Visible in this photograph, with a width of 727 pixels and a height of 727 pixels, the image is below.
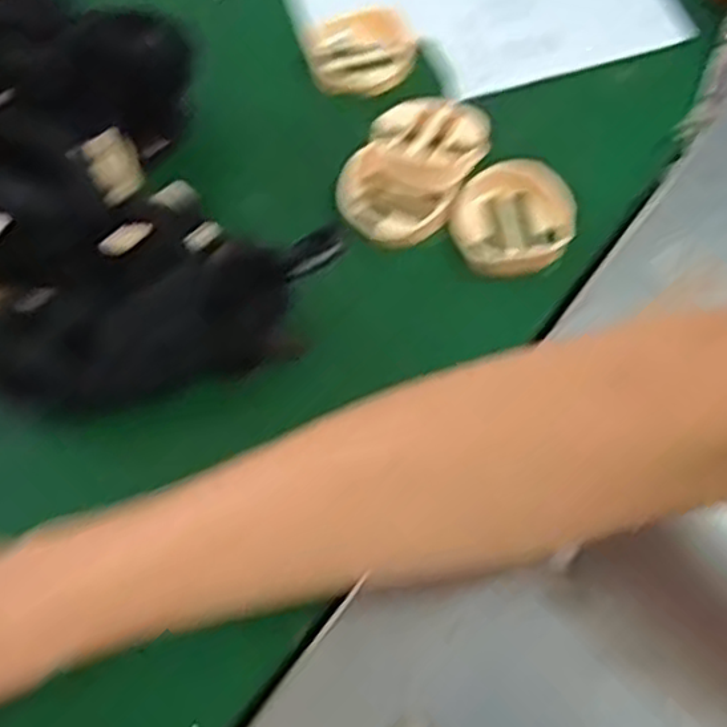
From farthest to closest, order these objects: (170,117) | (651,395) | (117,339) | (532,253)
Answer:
(170,117) > (532,253) > (117,339) > (651,395)

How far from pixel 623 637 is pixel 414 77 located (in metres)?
0.321

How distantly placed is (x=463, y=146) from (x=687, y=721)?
0.289 meters

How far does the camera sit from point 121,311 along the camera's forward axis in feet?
1.250

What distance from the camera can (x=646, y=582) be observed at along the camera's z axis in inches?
15.05

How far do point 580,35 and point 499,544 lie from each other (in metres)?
0.341

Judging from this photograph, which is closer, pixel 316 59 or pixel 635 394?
pixel 635 394

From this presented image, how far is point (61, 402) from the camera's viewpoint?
0.385 meters

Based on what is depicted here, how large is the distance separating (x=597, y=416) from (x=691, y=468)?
3.1cm

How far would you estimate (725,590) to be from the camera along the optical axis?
37.2 cm

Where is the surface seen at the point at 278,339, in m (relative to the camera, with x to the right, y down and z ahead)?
(-0.042, -0.012, 0.419)

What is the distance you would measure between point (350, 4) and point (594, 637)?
399mm

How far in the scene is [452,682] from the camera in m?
0.390

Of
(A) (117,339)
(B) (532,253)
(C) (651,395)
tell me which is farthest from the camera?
(B) (532,253)

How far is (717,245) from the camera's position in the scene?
1.325 ft

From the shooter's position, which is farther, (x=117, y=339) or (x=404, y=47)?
(x=404, y=47)

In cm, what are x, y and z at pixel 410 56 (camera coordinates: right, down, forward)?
(2.7, -17.7, 48.5)

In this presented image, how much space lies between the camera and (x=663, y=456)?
0.836 feet

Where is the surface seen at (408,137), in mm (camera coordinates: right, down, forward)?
(25, -123, 458)

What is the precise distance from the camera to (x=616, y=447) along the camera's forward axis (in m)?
0.260

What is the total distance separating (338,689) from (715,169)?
1.021 feet

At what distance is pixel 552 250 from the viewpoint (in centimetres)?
41.8
